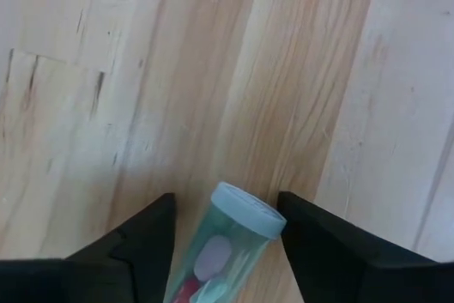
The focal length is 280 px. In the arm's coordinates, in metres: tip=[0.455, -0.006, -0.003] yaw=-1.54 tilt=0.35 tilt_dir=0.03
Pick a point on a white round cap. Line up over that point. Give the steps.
White round cap: pixel (248, 210)
Going straight down, the gripper lands at: (226, 205)
Gap right in the image: about 0.004 m
Gap up in the image: about 0.003 m
Image right, in the arm's axes = (cos(yaw), sin(yaw)) = (cos(-1.54), sin(-1.54)) = (0.031, -1.000)
Image up, in the arm's axes = (-sin(yaw), cos(yaw)) = (1.000, 0.031)
Move = gap right * image right + gap up * image up = 0.004 * (0.031, -1.000) + 0.003 * (1.000, 0.031) = (0.003, -0.004) m
Goal = tip + move = (0.455, -0.006) + (0.003, -0.004) = (0.458, -0.010) m
Length of the move = sqrt(0.003^2 + (-0.004)^2) = 0.005 m
Lined up to begin with (within 0.02 m)? 0.005 < 0.02, so yes
